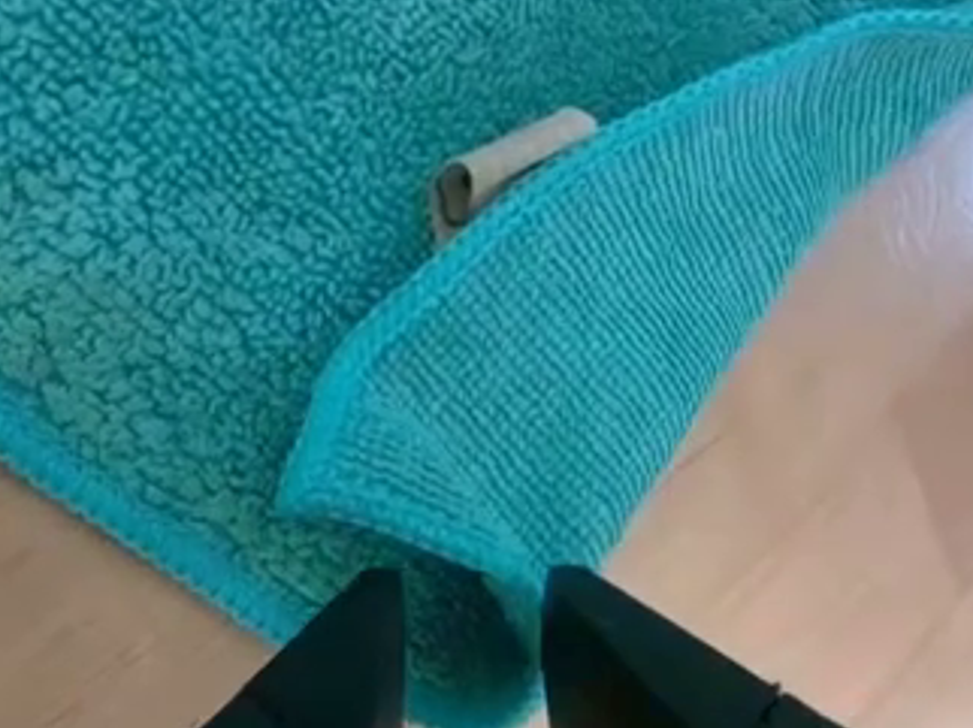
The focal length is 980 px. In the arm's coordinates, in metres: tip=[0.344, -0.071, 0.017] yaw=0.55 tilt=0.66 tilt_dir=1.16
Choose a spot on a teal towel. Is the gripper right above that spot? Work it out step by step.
Teal towel: pixel (46, 125)
Going straight down, the gripper lands at: (356, 597)
Offset right in the picture: about -0.040 m
Offset up in the picture: about 0.055 m
Picture right, in the arm's axes = (cos(yaw), sin(yaw)) = (cos(0.55), sin(0.55)) = (0.853, 0.523)
Picture up, in the arm's axes = (-sin(yaw), cos(yaw)) = (-0.523, 0.853)
Move = offset right * picture right + offset up * picture up = -0.040 * (0.853, 0.523) + 0.055 * (-0.523, 0.853) = (-0.063, 0.026) m
New position = tip + move = (0.344, -0.071) + (-0.063, 0.026) = (0.281, -0.045) m
Length of the move = sqrt((-0.063)^2 + 0.026^2) = 0.068 m
Lined up (within 0.02 m)? 0.068 >= 0.02, so no
